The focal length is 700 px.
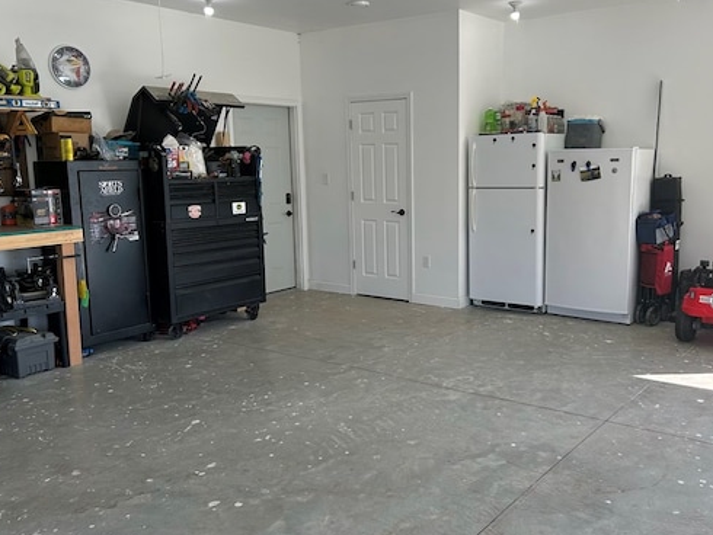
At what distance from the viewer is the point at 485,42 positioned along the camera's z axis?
6552 mm

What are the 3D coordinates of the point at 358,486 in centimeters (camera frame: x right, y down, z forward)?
(1, 97, 309)

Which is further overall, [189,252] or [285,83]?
[285,83]

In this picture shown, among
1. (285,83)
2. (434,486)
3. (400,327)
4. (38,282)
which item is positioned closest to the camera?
(434,486)

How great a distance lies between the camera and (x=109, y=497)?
121 inches

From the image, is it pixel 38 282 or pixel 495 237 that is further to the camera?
pixel 495 237

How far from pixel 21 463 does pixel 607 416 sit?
3.01 meters

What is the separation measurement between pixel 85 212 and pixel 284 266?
2746 millimetres

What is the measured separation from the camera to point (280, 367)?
4894mm

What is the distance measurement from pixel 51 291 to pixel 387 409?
8.53ft

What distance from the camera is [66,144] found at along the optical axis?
5.05m

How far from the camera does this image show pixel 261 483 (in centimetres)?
316

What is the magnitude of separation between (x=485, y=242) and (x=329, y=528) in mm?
4102

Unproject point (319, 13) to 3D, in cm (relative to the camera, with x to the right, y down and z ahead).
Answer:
(-33, -231, 636)

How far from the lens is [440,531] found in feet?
8.85

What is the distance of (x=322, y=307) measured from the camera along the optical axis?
6.82 m

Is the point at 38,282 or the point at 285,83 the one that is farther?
the point at 285,83

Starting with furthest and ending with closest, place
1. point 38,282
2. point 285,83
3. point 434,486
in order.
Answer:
point 285,83, point 38,282, point 434,486

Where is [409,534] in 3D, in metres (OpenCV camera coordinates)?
(0.21, 1.03, 2.69)

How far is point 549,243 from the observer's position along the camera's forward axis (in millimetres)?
6104

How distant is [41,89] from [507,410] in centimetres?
416

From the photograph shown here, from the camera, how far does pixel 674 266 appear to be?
5.74 meters

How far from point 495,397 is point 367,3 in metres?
3.57
